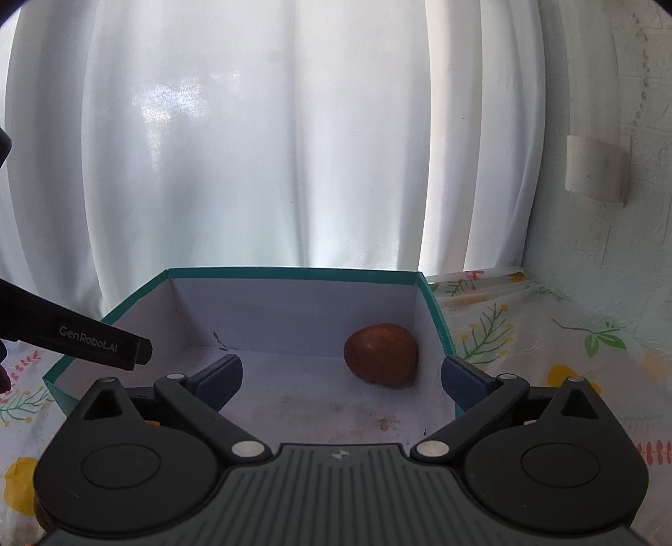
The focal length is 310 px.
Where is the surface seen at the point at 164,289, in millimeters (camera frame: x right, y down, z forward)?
(-200, 8, 318)

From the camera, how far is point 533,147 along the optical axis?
41.0 centimetres

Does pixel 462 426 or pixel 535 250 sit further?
pixel 535 250

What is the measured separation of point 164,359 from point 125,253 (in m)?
0.17

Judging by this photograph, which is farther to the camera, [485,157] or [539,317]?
[485,157]

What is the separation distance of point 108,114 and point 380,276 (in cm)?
38.9

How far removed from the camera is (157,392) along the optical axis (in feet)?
0.25

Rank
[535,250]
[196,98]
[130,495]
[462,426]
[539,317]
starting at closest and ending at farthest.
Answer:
[130,495] → [462,426] → [196,98] → [539,317] → [535,250]

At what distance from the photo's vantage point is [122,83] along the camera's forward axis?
0.846 ft

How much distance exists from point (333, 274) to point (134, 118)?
0.32m

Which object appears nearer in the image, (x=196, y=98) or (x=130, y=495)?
(x=130, y=495)

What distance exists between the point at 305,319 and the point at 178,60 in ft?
1.17

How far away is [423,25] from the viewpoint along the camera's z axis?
0.30m

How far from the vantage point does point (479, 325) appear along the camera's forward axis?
38.1 cm

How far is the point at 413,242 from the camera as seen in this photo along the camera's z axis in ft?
1.53

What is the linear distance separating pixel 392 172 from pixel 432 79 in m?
0.15

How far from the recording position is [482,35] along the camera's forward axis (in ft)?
1.10

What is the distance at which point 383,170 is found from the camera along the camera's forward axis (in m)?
0.40

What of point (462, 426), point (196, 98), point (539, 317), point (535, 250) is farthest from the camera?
point (535, 250)

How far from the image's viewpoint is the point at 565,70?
1.009 ft

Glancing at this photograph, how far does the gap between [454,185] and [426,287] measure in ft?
0.77

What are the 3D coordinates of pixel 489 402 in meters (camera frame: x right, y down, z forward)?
(0.040, 0.032, 0.073)

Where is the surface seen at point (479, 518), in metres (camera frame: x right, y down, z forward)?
(0.022, 0.038, 0.036)
